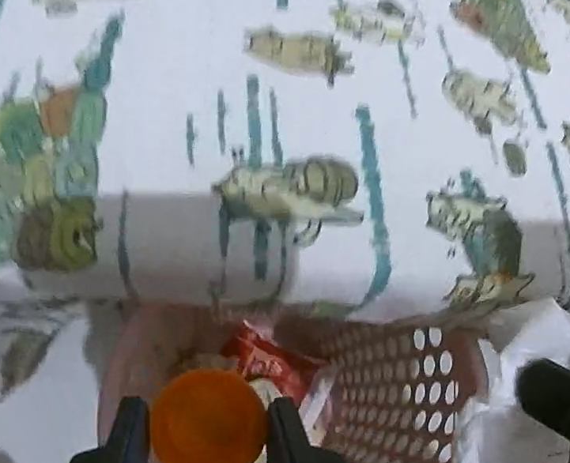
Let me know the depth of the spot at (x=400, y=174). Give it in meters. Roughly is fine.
0.19 m.
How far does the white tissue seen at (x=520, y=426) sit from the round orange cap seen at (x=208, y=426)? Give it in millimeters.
115 mm.
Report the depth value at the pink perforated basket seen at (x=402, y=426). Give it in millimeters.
365 mm.
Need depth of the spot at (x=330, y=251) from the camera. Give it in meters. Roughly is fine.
0.17 m.
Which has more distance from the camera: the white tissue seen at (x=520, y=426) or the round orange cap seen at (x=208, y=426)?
The white tissue.
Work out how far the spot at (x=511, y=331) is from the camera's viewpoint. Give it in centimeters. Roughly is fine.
14 cm.
